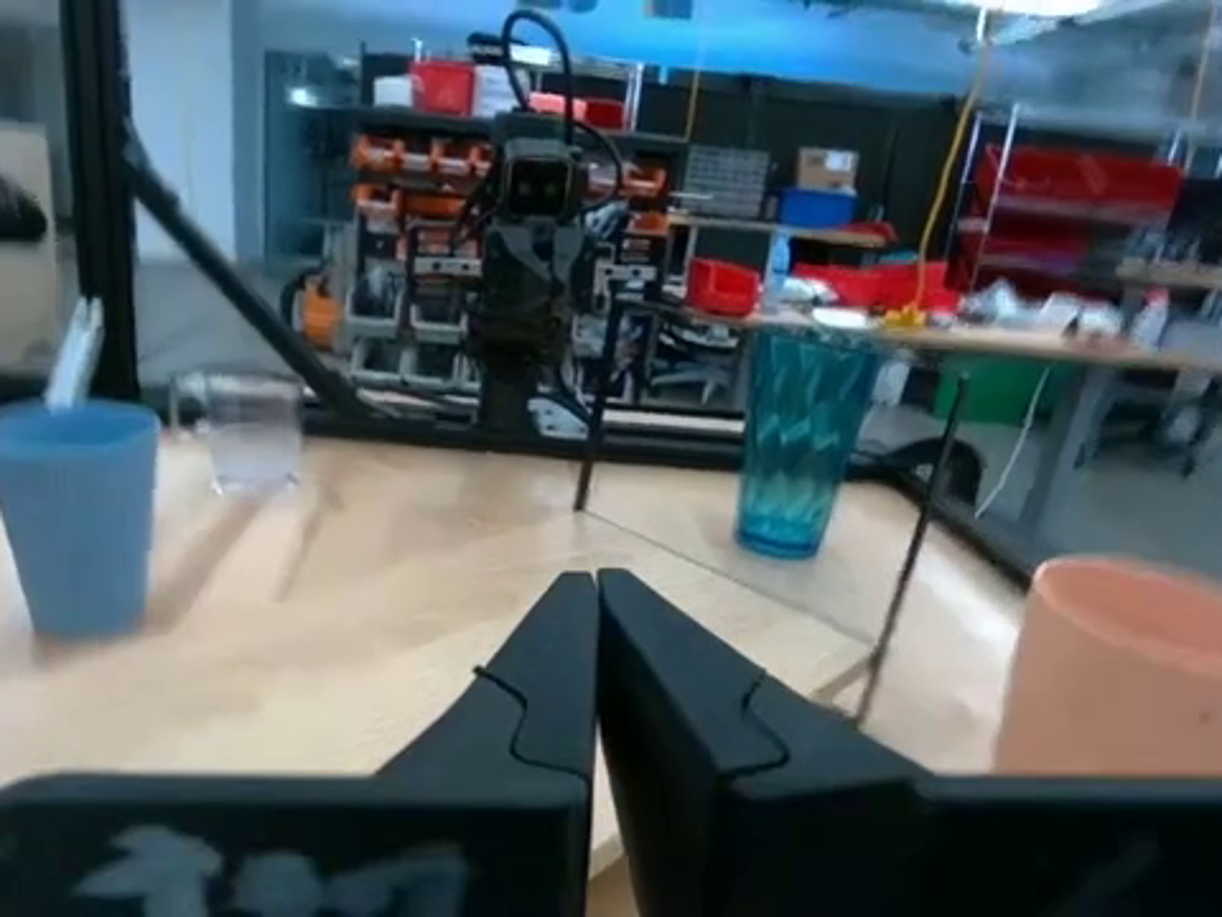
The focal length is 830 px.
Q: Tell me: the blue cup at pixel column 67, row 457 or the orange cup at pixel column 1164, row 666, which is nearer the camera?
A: orange cup
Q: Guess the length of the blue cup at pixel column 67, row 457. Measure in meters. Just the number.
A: 0.119
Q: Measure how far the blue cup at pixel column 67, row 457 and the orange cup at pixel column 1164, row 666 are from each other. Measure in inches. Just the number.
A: 16.4
